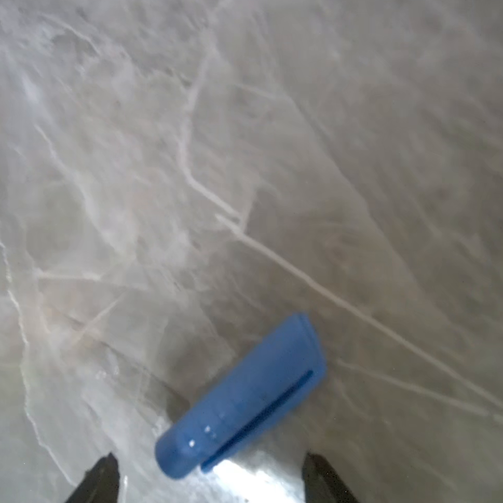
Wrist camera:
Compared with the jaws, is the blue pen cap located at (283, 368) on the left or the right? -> right
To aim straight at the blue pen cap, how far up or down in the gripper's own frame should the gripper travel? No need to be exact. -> 27 mm up
